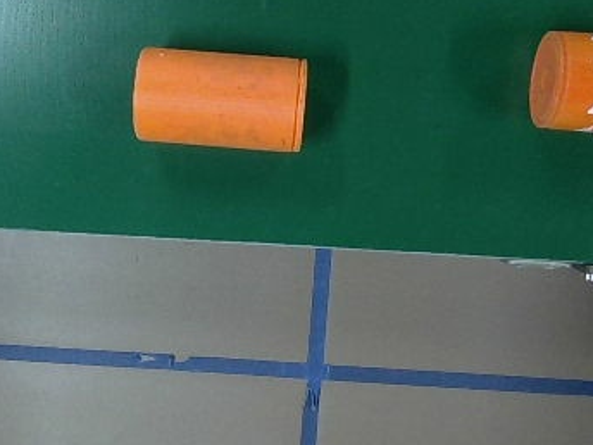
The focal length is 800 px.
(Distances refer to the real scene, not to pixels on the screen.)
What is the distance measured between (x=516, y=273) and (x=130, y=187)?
0.239 metres

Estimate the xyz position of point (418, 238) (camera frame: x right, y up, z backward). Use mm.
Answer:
(62, -8, -417)

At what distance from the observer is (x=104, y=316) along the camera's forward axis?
0.493m

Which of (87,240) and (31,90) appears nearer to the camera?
(31,90)

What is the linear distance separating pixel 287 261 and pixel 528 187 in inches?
5.89

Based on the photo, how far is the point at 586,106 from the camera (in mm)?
379

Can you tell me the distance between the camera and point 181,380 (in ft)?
1.639

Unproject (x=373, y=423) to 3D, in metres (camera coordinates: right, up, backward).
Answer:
(0.048, -0.126, -0.505)

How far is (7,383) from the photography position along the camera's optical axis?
1.632 feet

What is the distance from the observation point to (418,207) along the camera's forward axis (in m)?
0.415

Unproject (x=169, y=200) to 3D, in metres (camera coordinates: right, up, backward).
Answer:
(-0.066, 0.011, -0.412)

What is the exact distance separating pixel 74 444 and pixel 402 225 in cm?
25.6

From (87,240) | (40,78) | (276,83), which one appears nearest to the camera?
(276,83)

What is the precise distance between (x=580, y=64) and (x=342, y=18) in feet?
0.376

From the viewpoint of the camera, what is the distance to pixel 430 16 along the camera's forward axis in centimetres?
40.7

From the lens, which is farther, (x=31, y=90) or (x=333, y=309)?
(x=333, y=309)

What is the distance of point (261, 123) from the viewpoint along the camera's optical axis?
374 millimetres

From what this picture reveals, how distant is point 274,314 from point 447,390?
0.117m

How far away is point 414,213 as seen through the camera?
0.416 m

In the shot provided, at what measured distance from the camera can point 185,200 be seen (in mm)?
413

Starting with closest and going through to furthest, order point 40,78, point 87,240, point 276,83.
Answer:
point 276,83, point 40,78, point 87,240

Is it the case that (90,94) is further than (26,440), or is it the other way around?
(26,440)

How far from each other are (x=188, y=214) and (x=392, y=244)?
0.347 ft
